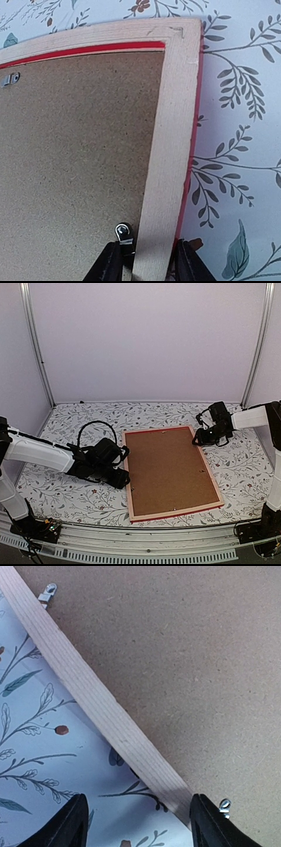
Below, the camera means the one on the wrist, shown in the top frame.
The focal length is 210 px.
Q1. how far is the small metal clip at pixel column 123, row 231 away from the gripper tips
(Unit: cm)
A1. about 1.6 cm

